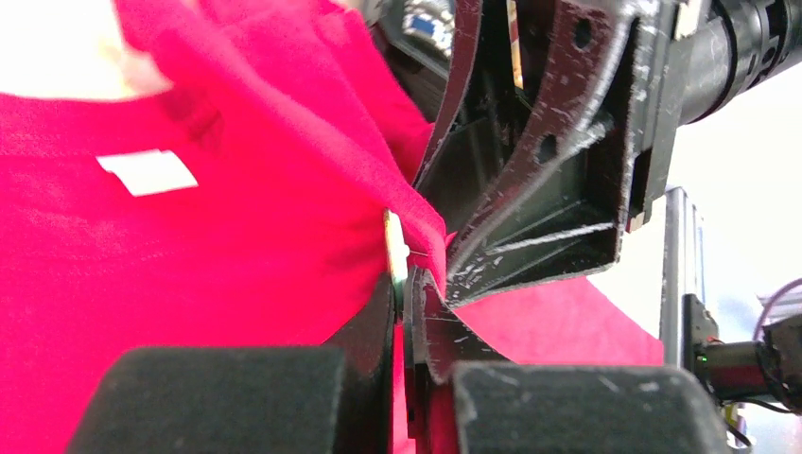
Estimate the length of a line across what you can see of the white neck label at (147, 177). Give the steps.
Actual size ≈ 2.0 cm
Opposite edges: (144, 151), (149, 194)
Apparent size = sqrt((149 - 144)^2 + (194 - 151)^2) = 43 px
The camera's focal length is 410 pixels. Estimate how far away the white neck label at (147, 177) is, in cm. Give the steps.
Depth = focal length * actual size / apparent size = 410 * 2.0 / 43 = 19.1 cm
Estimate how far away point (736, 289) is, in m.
0.662
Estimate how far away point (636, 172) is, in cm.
14.6
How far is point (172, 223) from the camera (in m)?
0.183
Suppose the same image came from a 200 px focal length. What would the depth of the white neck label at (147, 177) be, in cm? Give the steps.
Depth = focal length * actual size / apparent size = 200 * 2.0 / 43 = 9.3 cm
